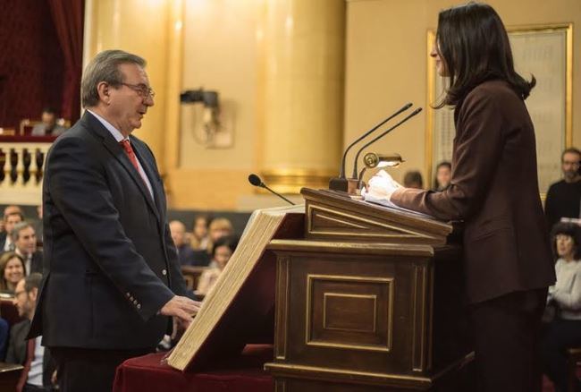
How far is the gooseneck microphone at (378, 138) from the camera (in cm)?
234.1
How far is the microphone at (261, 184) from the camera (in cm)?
247.3
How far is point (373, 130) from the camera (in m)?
2.227
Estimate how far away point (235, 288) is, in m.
2.018
